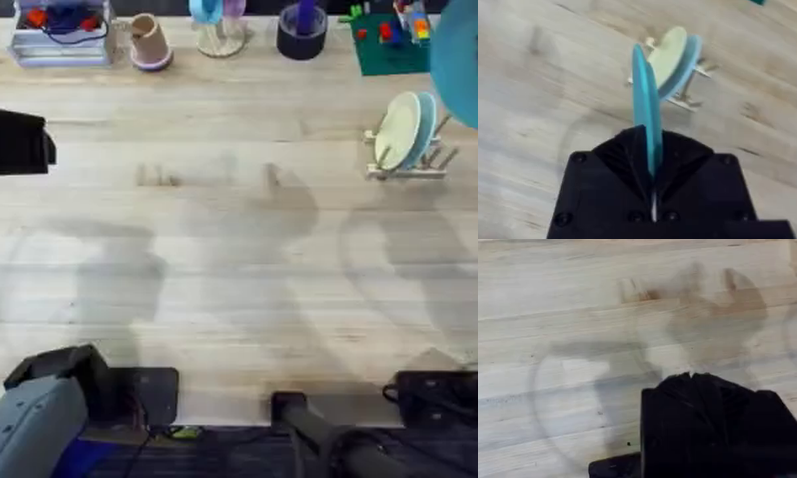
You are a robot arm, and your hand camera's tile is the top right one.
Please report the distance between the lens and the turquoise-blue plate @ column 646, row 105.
about 17.6cm
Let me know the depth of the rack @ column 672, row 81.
about 40.9cm
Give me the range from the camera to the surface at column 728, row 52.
about 52.9cm
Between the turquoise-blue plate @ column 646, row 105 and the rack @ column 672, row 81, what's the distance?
about 24.1cm
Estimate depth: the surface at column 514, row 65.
about 46.4cm
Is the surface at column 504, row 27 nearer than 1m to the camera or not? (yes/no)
yes
